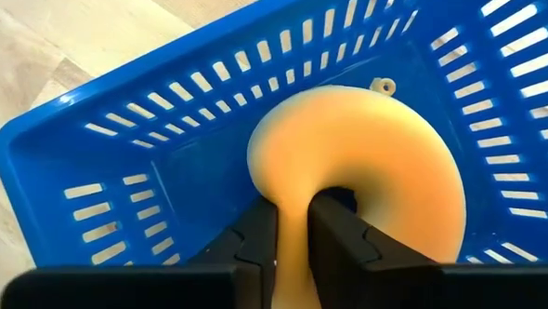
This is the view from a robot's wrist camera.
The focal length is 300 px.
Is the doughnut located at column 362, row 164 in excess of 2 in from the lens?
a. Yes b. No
a.
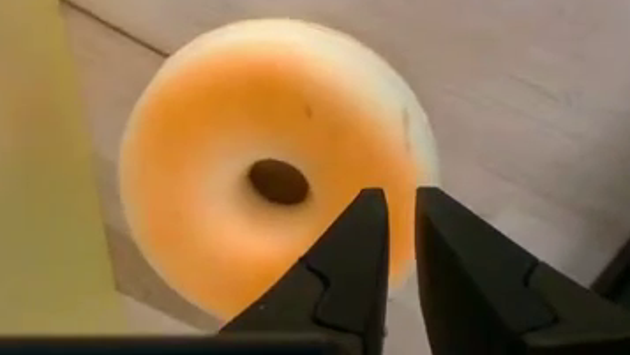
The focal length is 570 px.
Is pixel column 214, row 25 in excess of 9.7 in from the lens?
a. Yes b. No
b.
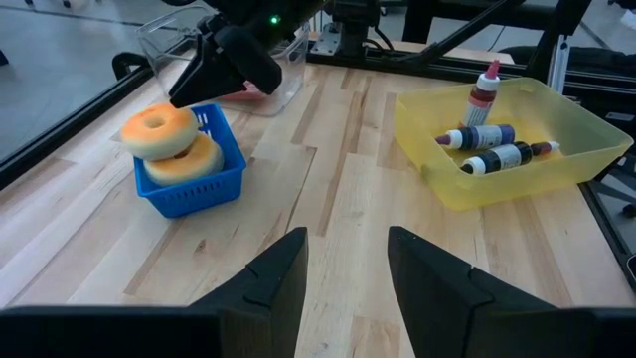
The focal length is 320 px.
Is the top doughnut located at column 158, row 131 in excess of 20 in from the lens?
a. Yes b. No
b.
